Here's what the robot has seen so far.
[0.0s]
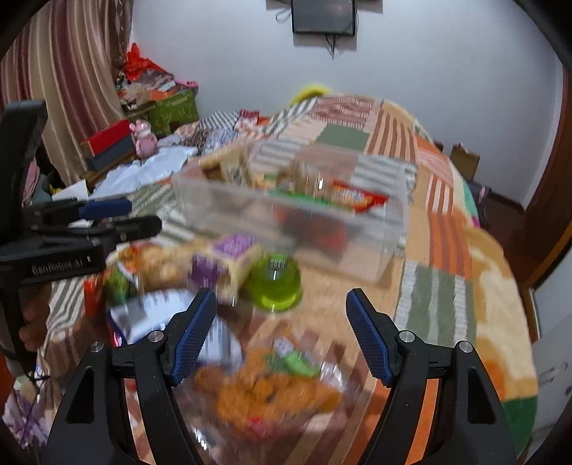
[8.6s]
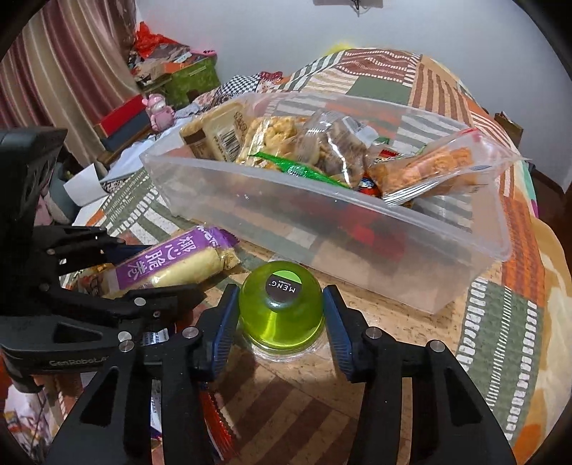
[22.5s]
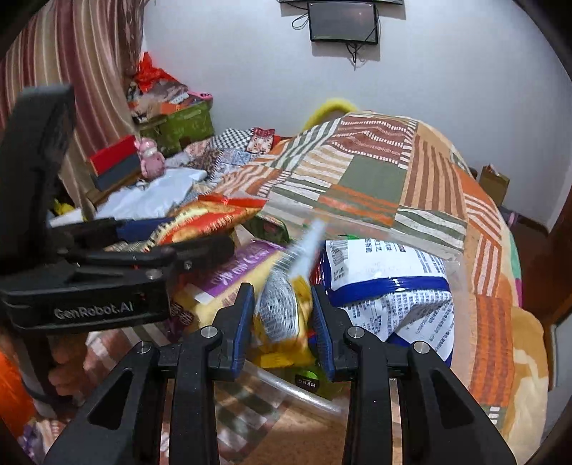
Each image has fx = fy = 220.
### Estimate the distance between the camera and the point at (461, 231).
That's 25.1 centimeters.

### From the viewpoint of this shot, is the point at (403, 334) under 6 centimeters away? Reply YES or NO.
NO

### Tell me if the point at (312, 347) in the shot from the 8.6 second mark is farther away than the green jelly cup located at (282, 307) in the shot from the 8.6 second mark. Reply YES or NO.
YES

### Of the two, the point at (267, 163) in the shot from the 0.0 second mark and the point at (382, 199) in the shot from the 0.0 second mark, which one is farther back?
It's the point at (267, 163) in the shot from the 0.0 second mark.

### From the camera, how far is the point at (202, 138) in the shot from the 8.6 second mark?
That's 17.2 centimeters.

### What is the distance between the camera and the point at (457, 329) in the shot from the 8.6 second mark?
Close to 9.9 centimeters.

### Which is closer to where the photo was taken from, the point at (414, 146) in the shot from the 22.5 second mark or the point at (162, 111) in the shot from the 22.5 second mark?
It's the point at (414, 146) in the shot from the 22.5 second mark.

